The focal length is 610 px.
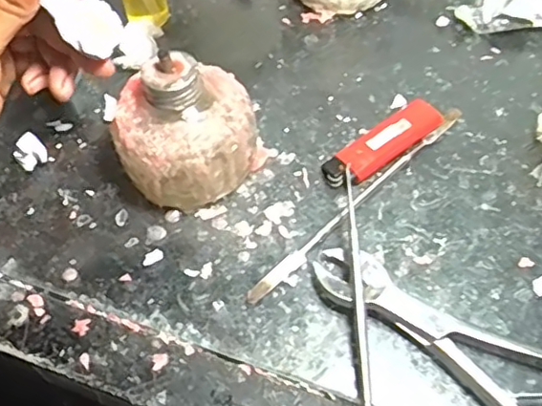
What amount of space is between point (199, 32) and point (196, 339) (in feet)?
0.73

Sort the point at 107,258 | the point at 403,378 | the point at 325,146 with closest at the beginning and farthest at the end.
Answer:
the point at 403,378 < the point at 107,258 < the point at 325,146

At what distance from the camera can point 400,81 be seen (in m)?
0.39

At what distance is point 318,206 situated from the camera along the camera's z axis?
342 mm

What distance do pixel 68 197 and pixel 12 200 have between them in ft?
0.10

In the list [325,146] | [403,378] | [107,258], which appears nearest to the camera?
[403,378]

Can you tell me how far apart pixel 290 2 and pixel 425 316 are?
253 millimetres

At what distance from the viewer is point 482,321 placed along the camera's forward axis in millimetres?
298

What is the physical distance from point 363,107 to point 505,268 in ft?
0.43

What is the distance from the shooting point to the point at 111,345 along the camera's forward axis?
0.30m

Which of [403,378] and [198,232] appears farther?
[198,232]

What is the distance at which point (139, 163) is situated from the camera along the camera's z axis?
1.039 ft

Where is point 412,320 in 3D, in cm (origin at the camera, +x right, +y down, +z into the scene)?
(6.7, 5.6, 28.9)

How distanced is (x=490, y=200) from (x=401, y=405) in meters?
0.13

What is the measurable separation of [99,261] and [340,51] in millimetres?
208

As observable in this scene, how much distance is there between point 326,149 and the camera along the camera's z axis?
363 millimetres

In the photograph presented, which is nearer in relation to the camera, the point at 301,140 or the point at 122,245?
the point at 122,245

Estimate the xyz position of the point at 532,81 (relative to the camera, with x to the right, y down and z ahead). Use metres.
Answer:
(0.167, -0.077, 0.387)

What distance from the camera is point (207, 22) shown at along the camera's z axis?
0.43 metres

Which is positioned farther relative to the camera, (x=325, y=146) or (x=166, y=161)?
(x=325, y=146)

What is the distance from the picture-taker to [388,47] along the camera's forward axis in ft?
1.35

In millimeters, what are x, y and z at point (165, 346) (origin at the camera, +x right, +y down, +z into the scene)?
(-52, 70, 303)

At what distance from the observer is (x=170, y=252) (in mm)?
329
